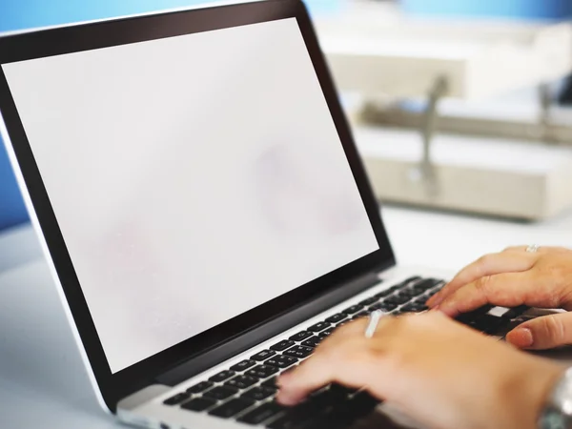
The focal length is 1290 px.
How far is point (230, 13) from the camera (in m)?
0.952
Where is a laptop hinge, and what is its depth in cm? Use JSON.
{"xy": [267, 330], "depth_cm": 87.9}
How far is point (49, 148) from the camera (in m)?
0.805
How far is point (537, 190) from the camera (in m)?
1.233
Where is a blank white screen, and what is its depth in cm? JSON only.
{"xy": [191, 179], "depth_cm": 88.3}
